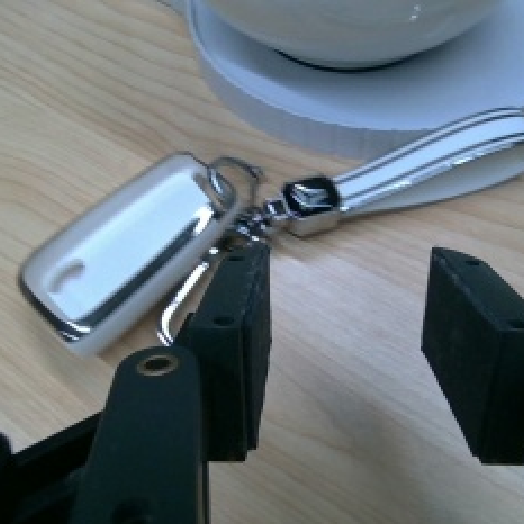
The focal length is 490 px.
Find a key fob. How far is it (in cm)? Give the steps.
Location: (115, 259)
Opposite edges: (47, 319), (218, 173)
Span in pixels = √((218 - 47)² + (319 - 173)²) = 225 px
Actual span ≈ 6.3 cm
Depth = focal length × actual span / span in pixels = 490 × 6.3 / 225 = 13.7 cm
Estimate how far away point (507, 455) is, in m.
0.08
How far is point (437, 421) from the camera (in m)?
0.13
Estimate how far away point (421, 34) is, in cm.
14.8
